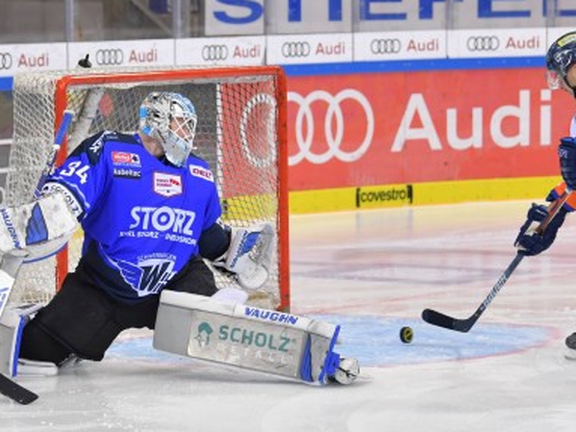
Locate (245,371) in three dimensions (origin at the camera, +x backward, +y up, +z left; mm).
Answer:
(-11817, -508, 138)

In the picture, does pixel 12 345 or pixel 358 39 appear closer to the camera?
pixel 12 345

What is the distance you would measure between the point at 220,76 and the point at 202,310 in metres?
2.52

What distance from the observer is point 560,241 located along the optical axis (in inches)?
711

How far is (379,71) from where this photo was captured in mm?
20543

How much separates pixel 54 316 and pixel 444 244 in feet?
21.2

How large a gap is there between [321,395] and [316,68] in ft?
29.4

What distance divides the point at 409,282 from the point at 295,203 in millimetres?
4161

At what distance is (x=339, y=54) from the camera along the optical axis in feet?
66.7

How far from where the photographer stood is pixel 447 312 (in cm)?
1459

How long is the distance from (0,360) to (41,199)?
680 mm

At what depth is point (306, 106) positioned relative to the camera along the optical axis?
20.0 meters

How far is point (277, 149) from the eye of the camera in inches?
566

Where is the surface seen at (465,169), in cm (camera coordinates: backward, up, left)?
(-2107, 27, -104)

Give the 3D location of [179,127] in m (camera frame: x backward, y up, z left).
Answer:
(-11.55, 0.28, 0.35)

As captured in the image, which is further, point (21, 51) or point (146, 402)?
point (21, 51)

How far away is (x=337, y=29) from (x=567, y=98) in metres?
1.47

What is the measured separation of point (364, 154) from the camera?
20501mm

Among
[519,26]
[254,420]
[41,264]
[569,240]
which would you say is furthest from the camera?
[519,26]

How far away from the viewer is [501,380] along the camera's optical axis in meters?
11.8

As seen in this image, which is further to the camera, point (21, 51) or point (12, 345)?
point (21, 51)

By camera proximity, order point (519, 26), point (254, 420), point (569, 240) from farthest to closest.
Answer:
point (519, 26) > point (569, 240) > point (254, 420)

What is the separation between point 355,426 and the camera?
10.5 metres
